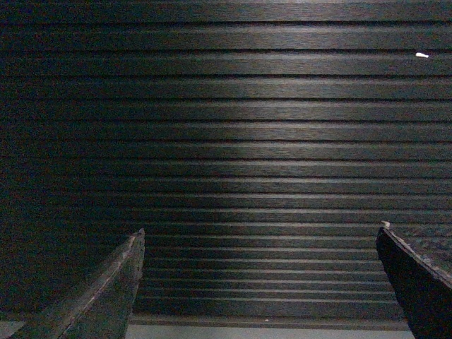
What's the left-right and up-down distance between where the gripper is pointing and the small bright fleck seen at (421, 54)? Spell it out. Right: sixteen centimetres, up: four centimetres
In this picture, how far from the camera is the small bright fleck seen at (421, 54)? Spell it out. Twenty-six centimetres
